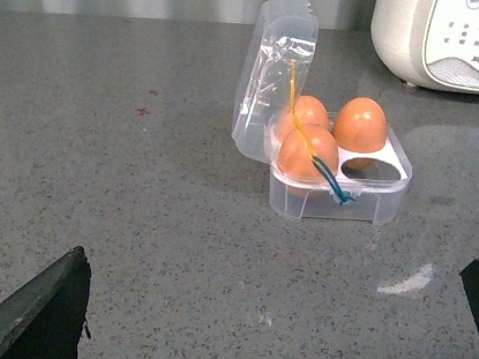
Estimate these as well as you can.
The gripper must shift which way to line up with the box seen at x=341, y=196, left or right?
right
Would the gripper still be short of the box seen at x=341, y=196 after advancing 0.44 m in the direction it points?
no
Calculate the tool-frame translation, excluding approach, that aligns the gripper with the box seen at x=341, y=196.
right: 0.061 m / down: 0.100 m
